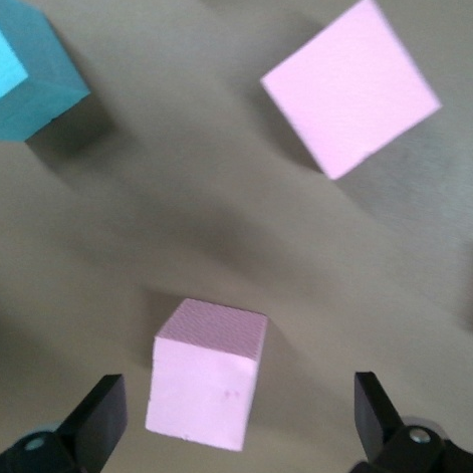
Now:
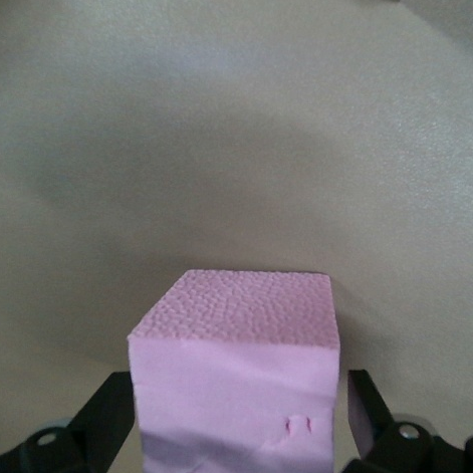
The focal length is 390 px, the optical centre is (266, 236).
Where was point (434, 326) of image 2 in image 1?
[325, 353]
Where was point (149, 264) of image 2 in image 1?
[162, 294]
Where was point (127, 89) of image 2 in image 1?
[164, 194]
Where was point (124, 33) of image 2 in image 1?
[167, 163]
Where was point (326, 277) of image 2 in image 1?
[265, 317]
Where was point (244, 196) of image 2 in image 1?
[224, 264]
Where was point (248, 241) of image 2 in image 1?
[223, 289]
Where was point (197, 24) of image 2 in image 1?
[210, 166]
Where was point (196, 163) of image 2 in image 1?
[199, 241]
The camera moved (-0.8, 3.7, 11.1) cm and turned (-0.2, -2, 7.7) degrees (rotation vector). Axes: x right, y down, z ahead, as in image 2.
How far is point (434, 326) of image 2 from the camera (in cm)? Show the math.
Same point in image 1: (325, 353)
Lens distortion: small
Without the rotation = (325, 353) rotated by (0.2, 2, -7.7) degrees = (354, 342)
Shift in x = 354 - 434 = -80 px
Pixels from centre = 354 - 266 = 88 px
Depth = (focal length × move right - pixels from centre × move ahead) / shift = (390 × (-0.8) - 88 × 11.1) / (-80) = (-312 - 976.8) / (-80) = -1288.8 / (-80) = 16.1 cm
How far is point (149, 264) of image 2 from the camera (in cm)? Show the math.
Same point in image 1: (162, 294)
Lens distortion: small
Without the rotation = (162, 294) rotated by (0.2, 2, -7.7) degrees = (185, 305)
Shift in y = 305 - 264 = 41 px
Pixels from centre = 305 - 236 = 69 px
Depth = (focal length × move down - pixels from centre × move ahead) / shift = (390 × 3.7 - 69 × 11.1) / 41 = (1443 - 765.9) / 41 = 677.1 / 41 = 16.5 cm
